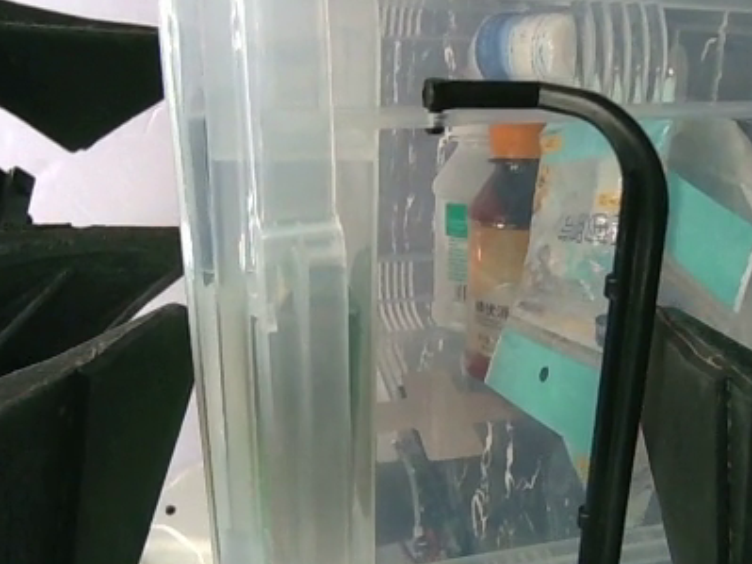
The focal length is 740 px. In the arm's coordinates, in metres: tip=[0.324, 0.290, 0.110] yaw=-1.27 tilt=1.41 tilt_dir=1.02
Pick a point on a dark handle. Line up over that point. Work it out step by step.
Dark handle: pixel (630, 287)
Where the gripper would land: (717, 304)
Error right in the picture ≈ 0.040 m (as if seen from straight overhead; perspective puts the point's pixel left of the landing spot)
Error up in the picture ≈ 0.010 m
Picture right, in the arm's axes = (cos(yaw), sin(yaw)) = (cos(-1.27), sin(-1.27)) = (0.296, -0.955)
Picture up, in the arm's axes = (-sin(yaw), cos(yaw)) = (0.955, 0.296)
Move = error right · picture right + error up · picture up = 0.040 · (0.296, -0.955) + 0.010 · (0.955, 0.296) = (0.021, -0.035) m
Goal = tip + move = (0.324, 0.290) + (0.021, -0.035) = (0.345, 0.255) m
Length of the move = √(0.021² + (-0.035)²) = 0.041 m
Lined up to begin with (within 0.02 m)? 0.041 ≥ 0.02, so no
